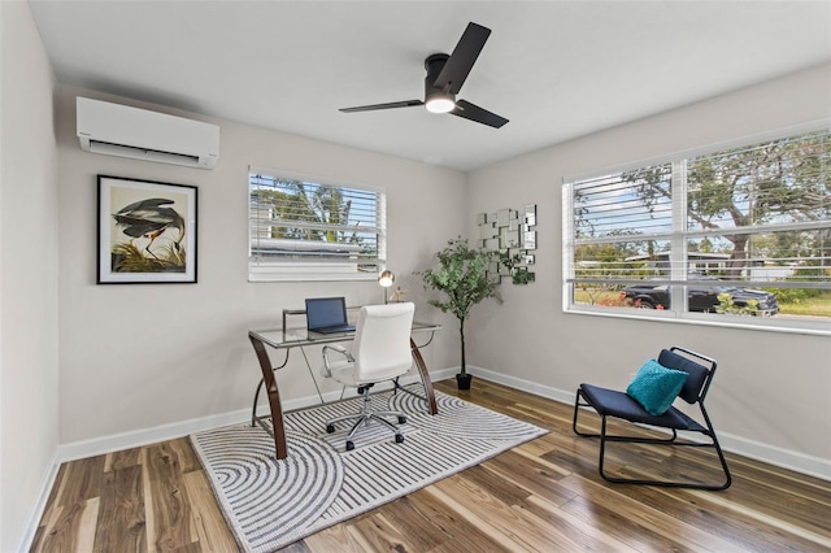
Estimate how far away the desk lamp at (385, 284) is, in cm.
371.1
